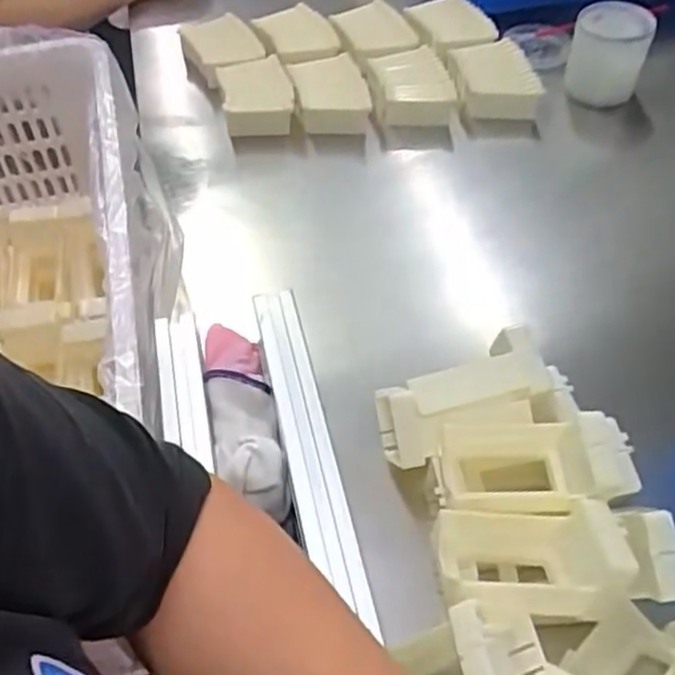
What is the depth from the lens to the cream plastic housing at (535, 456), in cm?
49.4
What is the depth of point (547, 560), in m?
0.409
